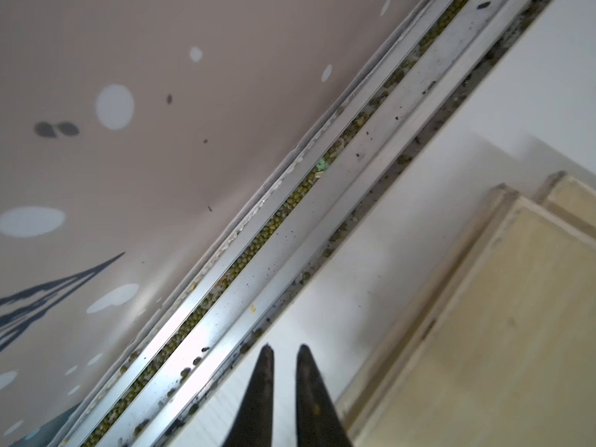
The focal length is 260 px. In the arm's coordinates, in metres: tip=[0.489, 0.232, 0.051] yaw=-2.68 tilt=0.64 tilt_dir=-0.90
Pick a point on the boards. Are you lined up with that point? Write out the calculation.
Boards: at (515, 324)
Where the gripper would land if lowered straight down: (293, 329)
Gap right in the image ≈ 0.087 m
Gap up in the image ≈ 0.010 m
Image right, in the arm's axes = (cos(yaw), sin(yaw)) = (cos(-2.68), sin(-2.68)) = (-0.895, -0.445)
Image up, in the arm's axes = (-sin(yaw), cos(yaw)) = (0.445, -0.895)
Move = gap right · image right + gap up · image up = 0.087 · (-0.895, -0.445) + 0.010 · (0.445, -0.895) = (-0.073, -0.048) m
Goal = tip + move = (0.489, 0.232) + (-0.073, -0.048) = (0.416, 0.184) m
Length of the move = √((-0.073)² + (-0.048)²) = 0.087 m
Lined up (within 0.02 m)? 0.087 ≥ 0.02, so no
